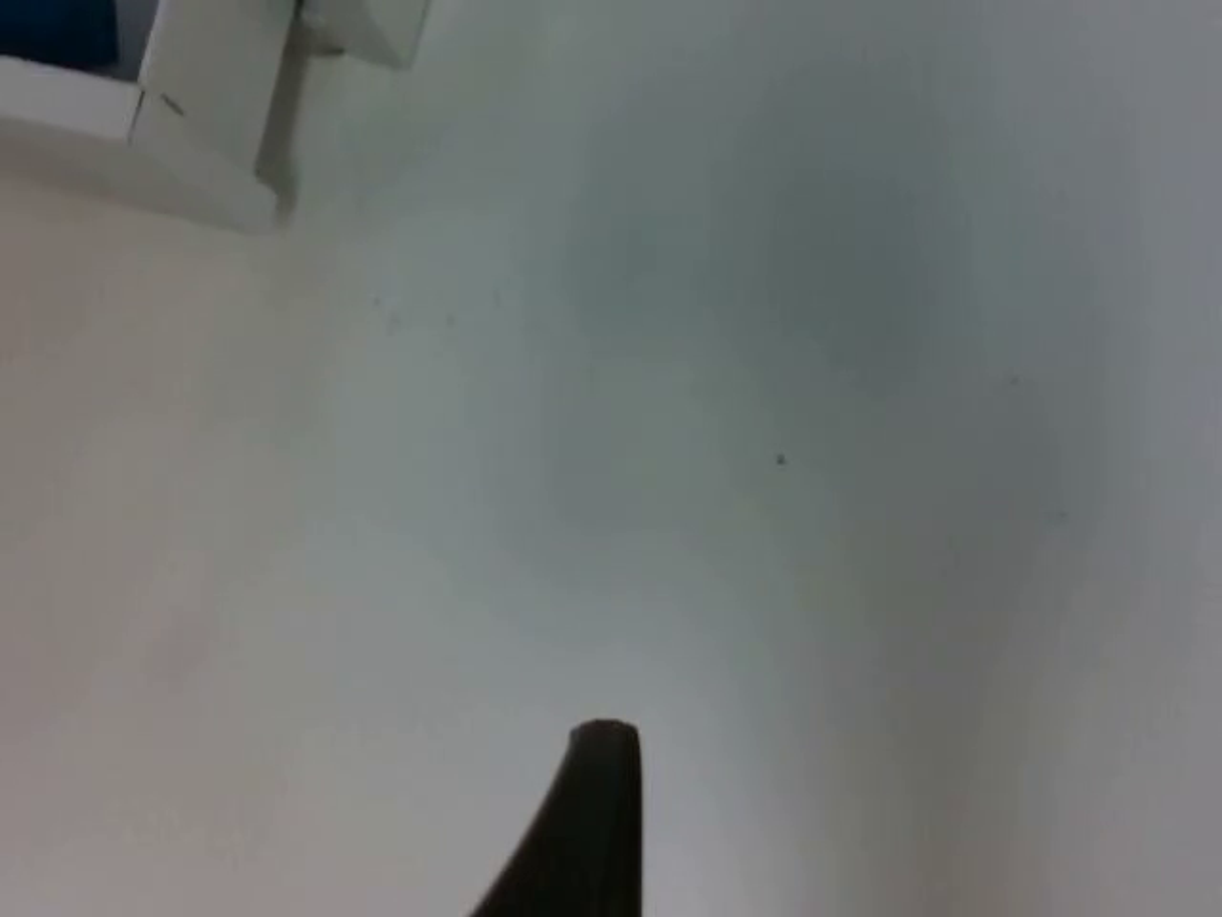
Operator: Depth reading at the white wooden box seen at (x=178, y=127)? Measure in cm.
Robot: about 26.1 cm
